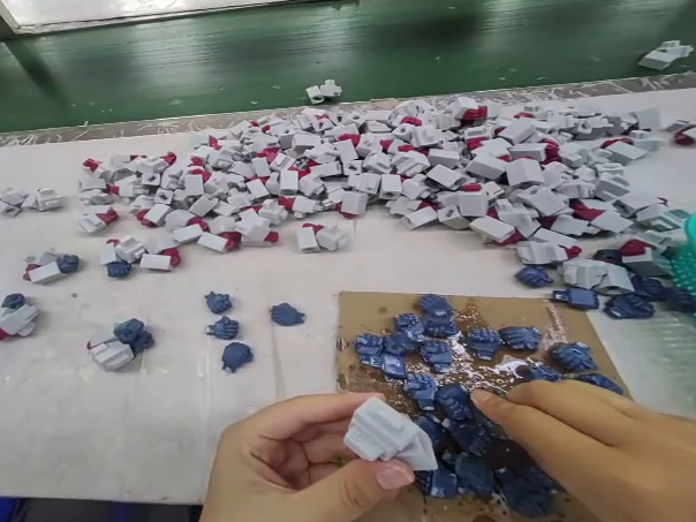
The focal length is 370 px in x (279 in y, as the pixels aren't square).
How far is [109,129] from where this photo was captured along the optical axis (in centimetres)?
35.8

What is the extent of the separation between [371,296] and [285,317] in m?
0.067

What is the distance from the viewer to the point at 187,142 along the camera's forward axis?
0.344 meters

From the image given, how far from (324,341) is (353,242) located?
105 mm

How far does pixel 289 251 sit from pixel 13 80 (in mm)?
1026

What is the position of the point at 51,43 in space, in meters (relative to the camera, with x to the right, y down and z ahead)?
(-3.440, -3.426, 3.068)

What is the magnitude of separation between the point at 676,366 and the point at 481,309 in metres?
0.108

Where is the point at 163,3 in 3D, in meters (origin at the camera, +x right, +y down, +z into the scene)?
(-0.337, -0.661, 0.540)

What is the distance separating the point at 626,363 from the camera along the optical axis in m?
0.300

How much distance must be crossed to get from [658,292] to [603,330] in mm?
49

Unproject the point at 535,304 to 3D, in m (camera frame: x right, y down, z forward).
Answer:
(0.120, 0.034, 0.308)

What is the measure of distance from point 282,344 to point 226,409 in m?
0.063

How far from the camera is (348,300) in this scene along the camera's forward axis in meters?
0.290

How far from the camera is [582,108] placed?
39.8 centimetres

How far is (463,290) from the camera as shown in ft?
1.009

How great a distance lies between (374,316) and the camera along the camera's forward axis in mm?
286

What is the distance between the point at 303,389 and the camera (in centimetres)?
26.2

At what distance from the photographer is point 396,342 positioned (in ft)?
0.878
